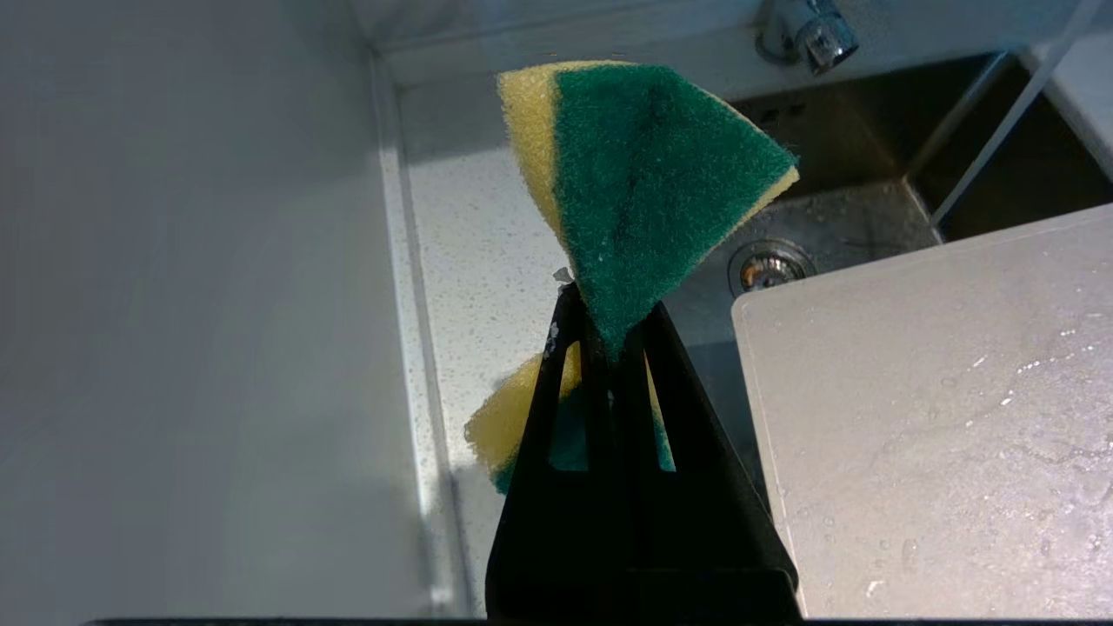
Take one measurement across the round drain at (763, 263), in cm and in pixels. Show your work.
Physical size: about 10.9 cm
Endpoints: (728, 272), (805, 254)
Size in the image = sqrt((805 - 728)^2 + (272 - 254)^2) = 79 px
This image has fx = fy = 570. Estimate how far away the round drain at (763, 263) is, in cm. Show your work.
Distance = focal length * physical size / size in the image = 570 * 10.9 / 79 = 78.6 cm
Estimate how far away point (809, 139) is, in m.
0.679
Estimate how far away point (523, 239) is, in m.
0.529
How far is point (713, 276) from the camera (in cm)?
75.0
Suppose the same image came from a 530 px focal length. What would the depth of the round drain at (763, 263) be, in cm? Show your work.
Distance = focal length * physical size / size in the image = 530 * 10.9 / 79 = 73.1 cm
